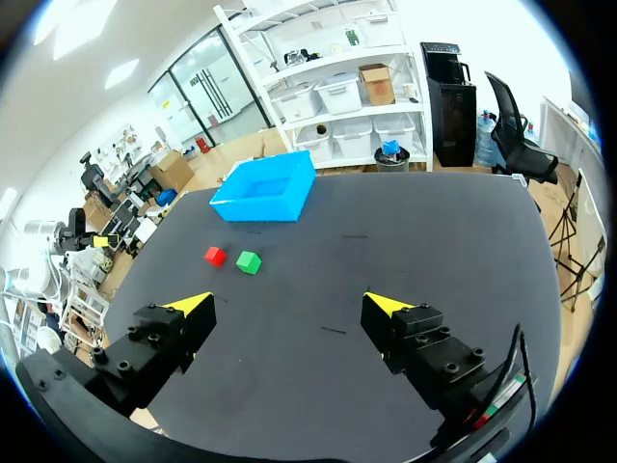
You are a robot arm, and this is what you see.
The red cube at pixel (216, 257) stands 25 millimeters high.
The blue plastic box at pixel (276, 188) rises 75 millimeters from the tabletop.
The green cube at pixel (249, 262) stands 27 millimeters high.
